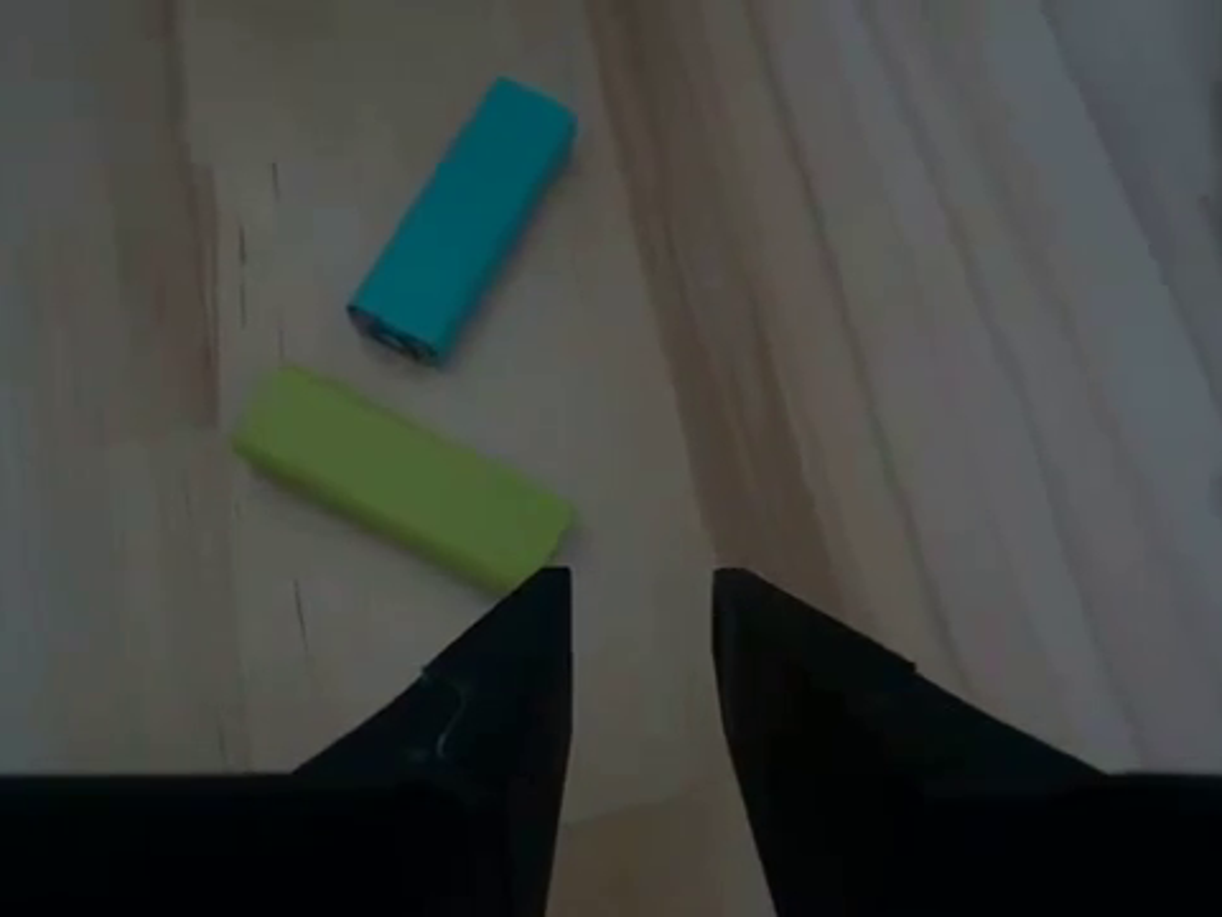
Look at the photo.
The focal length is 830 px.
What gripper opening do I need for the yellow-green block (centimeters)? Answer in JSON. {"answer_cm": 2.5}
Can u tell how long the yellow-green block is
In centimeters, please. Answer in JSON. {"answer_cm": 7.6}
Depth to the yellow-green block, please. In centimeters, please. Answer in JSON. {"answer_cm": 18.2}
